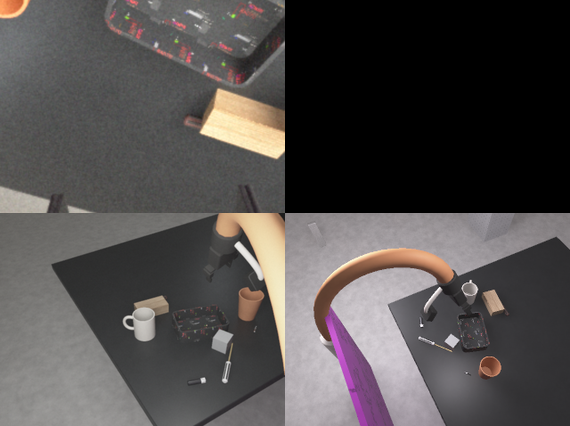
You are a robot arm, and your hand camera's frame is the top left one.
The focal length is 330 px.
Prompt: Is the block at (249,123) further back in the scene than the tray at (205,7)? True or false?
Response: true

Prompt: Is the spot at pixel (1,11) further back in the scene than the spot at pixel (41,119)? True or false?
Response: false

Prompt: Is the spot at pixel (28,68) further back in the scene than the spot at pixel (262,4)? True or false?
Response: true

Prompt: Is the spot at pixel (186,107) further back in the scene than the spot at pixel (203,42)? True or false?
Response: true

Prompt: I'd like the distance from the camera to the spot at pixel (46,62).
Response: Close to 0.500 m.

